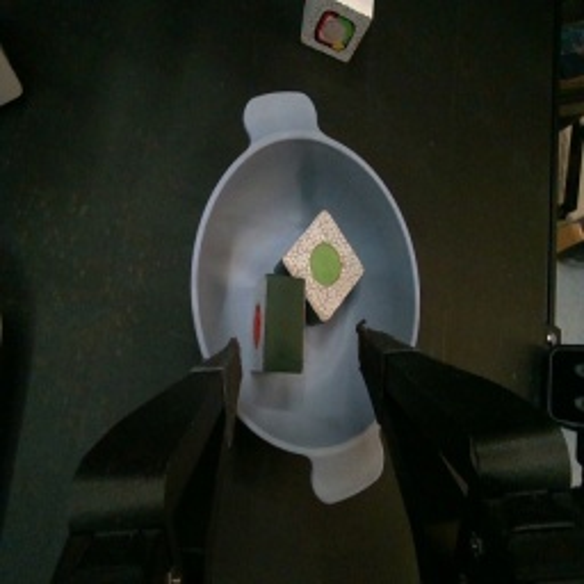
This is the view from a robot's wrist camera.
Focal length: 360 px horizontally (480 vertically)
### What depth does the camera see the spot at pixel (500, 484) at, in inches? No need to be exact.
3 in

### Depth to the spot at pixel (484, 484), please. Report lengths in inches. No need to be exact.
3 in

### Find the distance between the spot at pixel (564, 468) and the camera. Report lengths in inches. No need to be exact.
3 in

